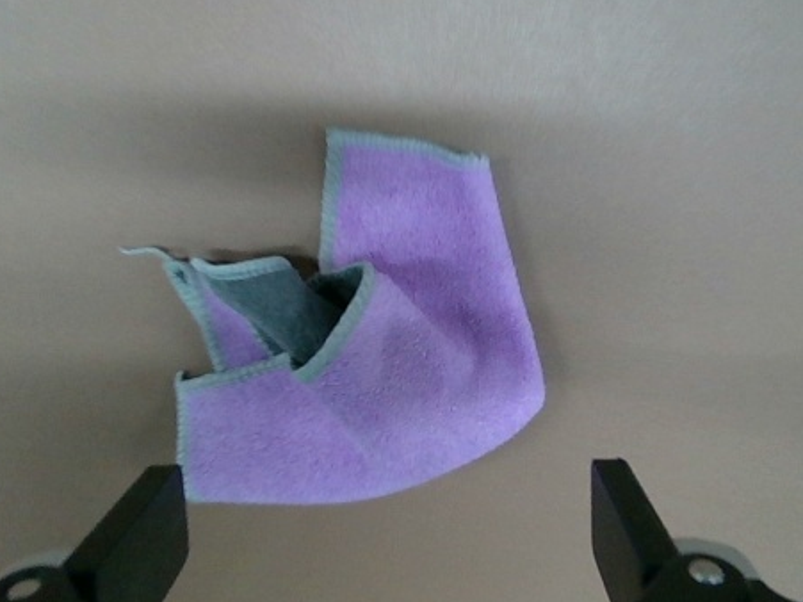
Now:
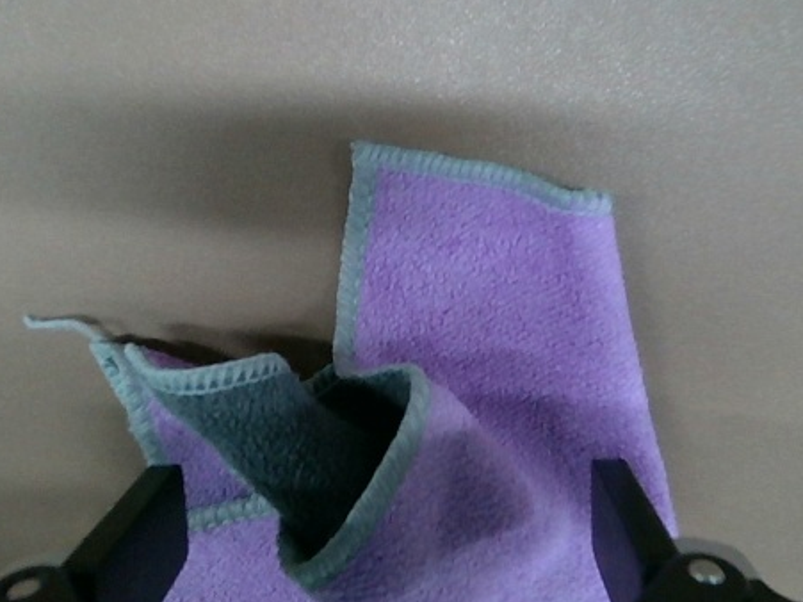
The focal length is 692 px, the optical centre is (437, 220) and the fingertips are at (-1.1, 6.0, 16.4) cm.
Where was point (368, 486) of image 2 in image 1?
[337, 325]
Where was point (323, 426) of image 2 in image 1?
[312, 299]
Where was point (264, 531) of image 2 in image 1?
[279, 377]
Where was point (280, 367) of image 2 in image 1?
[286, 265]
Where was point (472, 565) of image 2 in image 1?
[403, 377]
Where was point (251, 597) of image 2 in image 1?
[273, 418]
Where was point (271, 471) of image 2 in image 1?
[283, 323]
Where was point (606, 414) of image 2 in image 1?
[492, 295]
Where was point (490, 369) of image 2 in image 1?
[419, 271]
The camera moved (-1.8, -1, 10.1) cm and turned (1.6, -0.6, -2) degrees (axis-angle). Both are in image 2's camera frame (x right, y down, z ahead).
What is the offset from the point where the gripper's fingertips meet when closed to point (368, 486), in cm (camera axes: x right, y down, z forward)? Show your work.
Same point in image 1: (337, 325)
Lens distortion: small
Without the rotation = (337, 325) rotated by (-1.6, 0.6, 2) degrees = (340, 341)
Disparity in y = 341 - 486 = -145 px
Pixels from centre = 341 - 220 = 121 px
Depth = (focal length × move down - pixels from centre × move ahead) / disparity = (692 × (-1) - 121 × 10.1) / (-145) = (-692 - 1222.1) / (-145) = -1914.1 / (-145) = 13.2 cm
Right of the camera = (x - centre x) × depth / focal length = (368 - 437) × 13.2 / 692 = -1.3 cm
Down from the camera = (y - centre y) × depth / focal length = (486 - 220) × 13.2 / 692 = 5.1 cm
From the fingertips = (right, down, depth) - fingertips = (-1.3, 5.1, 13.2) - (-1.1, 6.0, 16.4) = (-0.2, -0.9, -3.2) cm
If I closed now, would that point be between the fingertips? maybe
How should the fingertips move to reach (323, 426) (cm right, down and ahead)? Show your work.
Same point in image 1: (312, 299)
Lens distortion: small
Without the rotation = (312, 299) rotated by (-1.6, 0.6, 2) degrees = (316, 314)
Disparity in y = 314 - 426 = -112 px
Pixels from centre = 314 - 220 = 94 px
Depth = (focal length × move down - pixels from centre × move ahead) / disparity = (692 × (-1) - 94 × 10.1) / (-112) = (-692 - 949.4) / (-112) = -1641.4 / (-112) = 14.7 cm
Right of the camera = (x - centre x) × depth / focal length = (323 - 437) × 14.7 / 692 = -2.4 cm
Down from the camera = (y - centre y) × depth / focal length = (426 - 220) × 14.7 / 692 = 4.4 cm
From the fingertips = (right, down, depth) - fingertips = (-2.4, 4.4, 14.7) - (-1.1, 6.0, 16.4) = (-1.3, -1.6, -1.7) cm
If I closed now, would that point be between the fingertips? no
